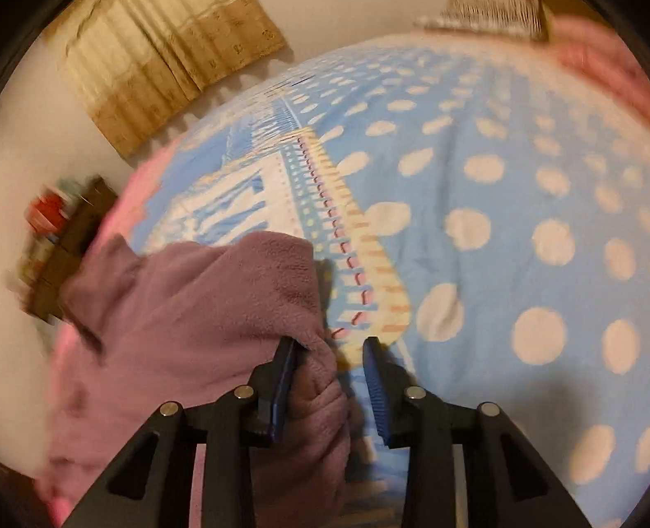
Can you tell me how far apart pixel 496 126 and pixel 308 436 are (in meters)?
0.275

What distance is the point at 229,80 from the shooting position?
128.2cm

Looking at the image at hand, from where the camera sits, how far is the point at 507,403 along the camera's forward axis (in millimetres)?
79

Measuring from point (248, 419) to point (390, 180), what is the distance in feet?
0.585

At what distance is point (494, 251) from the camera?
4.75 inches

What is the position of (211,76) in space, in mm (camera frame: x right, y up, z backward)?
(-729, 1228, -1174)

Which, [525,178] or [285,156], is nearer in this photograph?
[525,178]

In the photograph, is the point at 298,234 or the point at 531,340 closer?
the point at 531,340

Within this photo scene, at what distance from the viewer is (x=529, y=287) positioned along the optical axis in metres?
0.101

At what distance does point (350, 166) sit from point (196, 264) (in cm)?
15.1

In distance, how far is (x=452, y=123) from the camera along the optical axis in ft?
0.631

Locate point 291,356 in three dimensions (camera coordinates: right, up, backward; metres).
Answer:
(-0.014, -0.038, -0.098)

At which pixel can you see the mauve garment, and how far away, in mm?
(201, 308), 125 mm

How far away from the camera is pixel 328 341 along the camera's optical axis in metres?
0.131

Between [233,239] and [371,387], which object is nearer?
[371,387]

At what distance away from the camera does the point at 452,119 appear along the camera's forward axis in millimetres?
196

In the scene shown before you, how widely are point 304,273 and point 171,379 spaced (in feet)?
0.342

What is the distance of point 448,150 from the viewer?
0.175 m
